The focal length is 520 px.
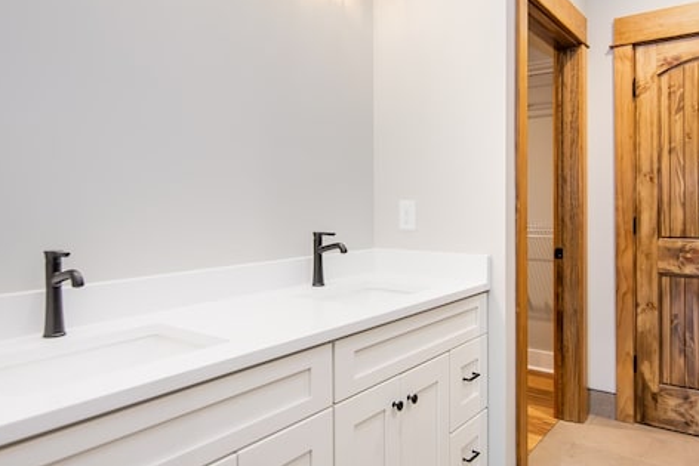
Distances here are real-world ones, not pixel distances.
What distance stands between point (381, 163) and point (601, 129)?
4.40ft

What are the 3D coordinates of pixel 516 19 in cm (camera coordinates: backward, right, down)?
(-197, 65, -83)

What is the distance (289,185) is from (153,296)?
0.65 m

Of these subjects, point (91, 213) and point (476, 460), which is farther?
point (476, 460)

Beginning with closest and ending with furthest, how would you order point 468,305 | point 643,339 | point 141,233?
1. point 141,233
2. point 468,305
3. point 643,339

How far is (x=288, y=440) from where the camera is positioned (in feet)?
3.88

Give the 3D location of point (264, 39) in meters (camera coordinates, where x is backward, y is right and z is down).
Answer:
(-1.83, -0.30, -0.69)

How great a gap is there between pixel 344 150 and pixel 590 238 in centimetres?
155

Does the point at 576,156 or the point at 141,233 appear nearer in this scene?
the point at 141,233

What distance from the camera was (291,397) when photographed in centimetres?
120

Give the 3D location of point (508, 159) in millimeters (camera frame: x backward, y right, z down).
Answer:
(-1953, 612, -284)

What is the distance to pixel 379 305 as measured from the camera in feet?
5.17

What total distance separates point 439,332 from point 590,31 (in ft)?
6.77

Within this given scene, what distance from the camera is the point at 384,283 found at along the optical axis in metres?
2.08

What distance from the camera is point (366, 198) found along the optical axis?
2.30m

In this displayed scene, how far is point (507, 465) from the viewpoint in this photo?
1989 mm

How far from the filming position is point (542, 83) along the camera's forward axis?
3502mm

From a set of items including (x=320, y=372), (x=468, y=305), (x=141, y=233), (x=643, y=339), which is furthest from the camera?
(x=643, y=339)

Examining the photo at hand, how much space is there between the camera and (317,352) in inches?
49.9

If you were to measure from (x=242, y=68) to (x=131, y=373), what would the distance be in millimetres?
1136

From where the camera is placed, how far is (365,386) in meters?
1.41

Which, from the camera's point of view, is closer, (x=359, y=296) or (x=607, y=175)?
(x=359, y=296)

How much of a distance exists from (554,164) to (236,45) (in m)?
1.85
